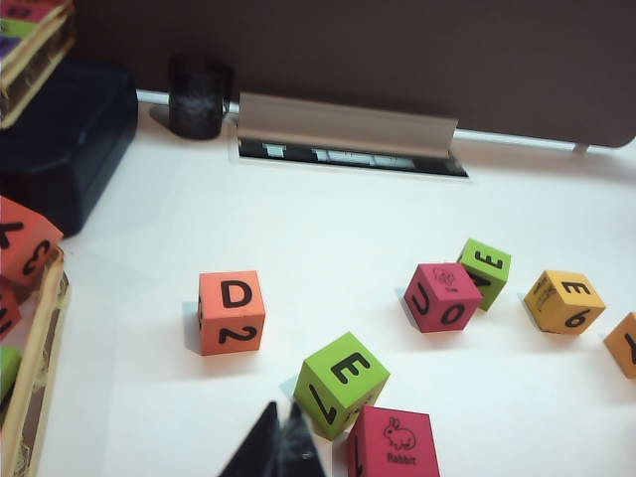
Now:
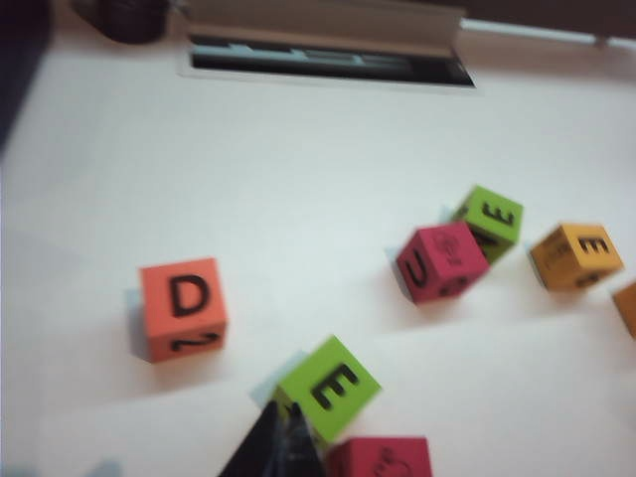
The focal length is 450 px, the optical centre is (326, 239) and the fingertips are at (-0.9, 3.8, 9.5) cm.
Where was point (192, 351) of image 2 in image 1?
[235, 347]
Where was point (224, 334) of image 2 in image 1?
[260, 333]
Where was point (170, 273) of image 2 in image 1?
[222, 278]
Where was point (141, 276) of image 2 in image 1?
[201, 279]
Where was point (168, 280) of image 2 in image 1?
[221, 282]
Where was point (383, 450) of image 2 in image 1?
[391, 418]
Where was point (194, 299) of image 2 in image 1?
[240, 296]
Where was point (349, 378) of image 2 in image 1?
[363, 364]
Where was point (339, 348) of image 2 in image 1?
[354, 341]
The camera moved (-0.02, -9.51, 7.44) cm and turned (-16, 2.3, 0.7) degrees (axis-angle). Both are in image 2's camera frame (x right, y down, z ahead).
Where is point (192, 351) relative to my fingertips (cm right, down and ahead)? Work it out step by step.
Match in image 1: (235, 347)
Lens distortion: small
Corrected for the turn = (235, 347) rotated by (16, -2.3, -0.7) degrees = (219, 221)
Parallax in y = 221 - 351 = -130 px
Pixels from centre = 221 - 239 = -18 px
Depth = (focal length * move down - pixels from centre * move ahead) / parallax = (450 * (-9.51) - (-18) * 7.44) / (-130) = (-4279.5 - (-133.92)) / (-130) = -4145.58 / (-130) = 31.9 cm
Right of the camera = (x - centre x) * depth / focal length = (192 - 326) * 31.9 / 450 = -9.5 cm
Down from the camera = (y - centre y) * depth / focal length = (351 - 239) * 31.9 / 450 = 7.9 cm
Offset = (right, down, depth) - fingertips = (-9.5, 7.9, 31.9) - (-0.9, 3.8, 9.5) = (-8.6, 4.1, 22.4) cm
Would closing now pinch that exact spot? no
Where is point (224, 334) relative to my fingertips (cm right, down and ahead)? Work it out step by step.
Match in image 1: (260, 333)
Lens distortion: small
Corrected for the turn = (260, 333) rotated by (16, -2.3, -0.7) degrees = (243, 207)
Parallax in y = 207 - 334 = -127 px
Pixels from centre = 207 - 239 = -32 px
Depth = (focal length * move down - pixels from centre * move ahead) / parallax = (450 * (-9.51) - (-32) * 7.44) / (-127) = (-4279.5 - (-238.08)) / (-127) = -4041.42 / (-127) = 31.8 cm
Right of the camera = (x - centre x) * depth / focal length = (224 - 326) * 31.8 / 450 = -7.2 cm
Down from the camera = (y - centre y) * depth / focal length = (334 - 239) * 31.8 / 450 = 6.7 cm
Offset = (right, down, depth) - fingertips = (-7.2, 6.7, 31.8) - (-0.9, 3.8, 9.5) = (-6.3, 2.9, 22.3) cm
Would closing now pinch that exact spot? no
